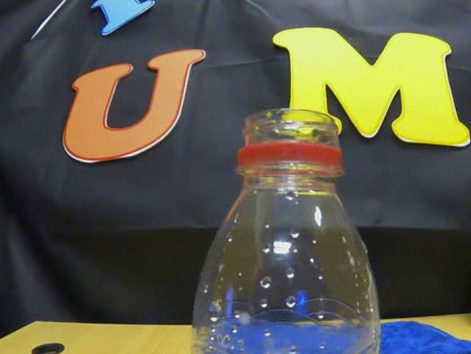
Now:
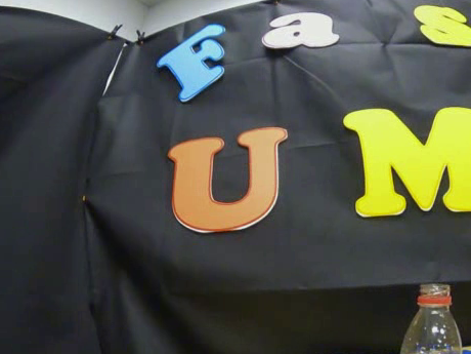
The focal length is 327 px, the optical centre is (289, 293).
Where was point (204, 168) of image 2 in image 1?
[105, 94]
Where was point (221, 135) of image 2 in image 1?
[132, 61]
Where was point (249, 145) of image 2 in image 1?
[159, 67]
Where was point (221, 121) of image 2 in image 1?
[137, 49]
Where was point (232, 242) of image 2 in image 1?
[120, 172]
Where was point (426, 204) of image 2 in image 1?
[369, 130]
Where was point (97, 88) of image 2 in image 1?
[27, 34]
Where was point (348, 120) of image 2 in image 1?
[279, 37]
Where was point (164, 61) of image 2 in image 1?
[99, 2]
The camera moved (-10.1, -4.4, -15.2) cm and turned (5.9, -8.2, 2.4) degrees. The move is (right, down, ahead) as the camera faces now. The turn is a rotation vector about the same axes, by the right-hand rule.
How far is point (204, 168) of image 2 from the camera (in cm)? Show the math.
In image 1: (105, 94)
Lens distortion: too large to triangulate
Depth by eye: about 67.6 cm
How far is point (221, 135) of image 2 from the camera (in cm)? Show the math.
In image 1: (132, 61)
Lens distortion: too large to triangulate
Depth by eye: about 67.4 cm
